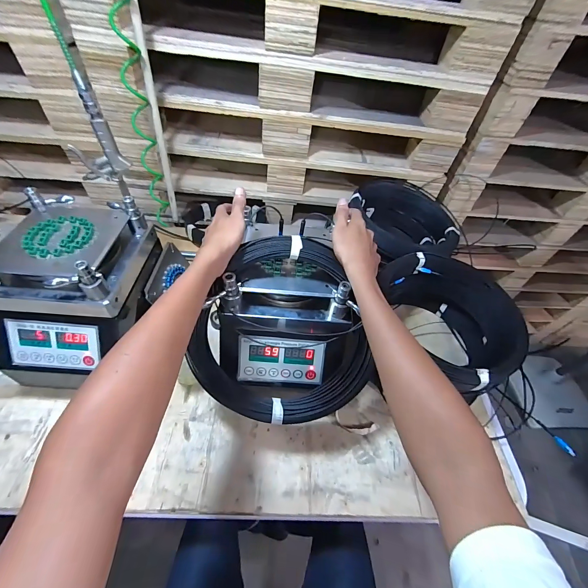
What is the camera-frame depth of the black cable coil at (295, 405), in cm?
46.6
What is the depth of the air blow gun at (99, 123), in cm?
52.0
